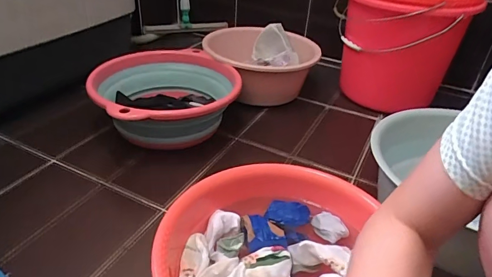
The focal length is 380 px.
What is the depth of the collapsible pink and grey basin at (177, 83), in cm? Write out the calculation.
Edge pixels: (85, 91), (242, 83)
Actual size ≈ 38.7 cm
Size in the image = √((242 − 85)² + (91 − 83)²) = 157 px
Distance from the camera = focal length × actual size / size in the image = 380 × 38.7 / 157 = 93.7 cm
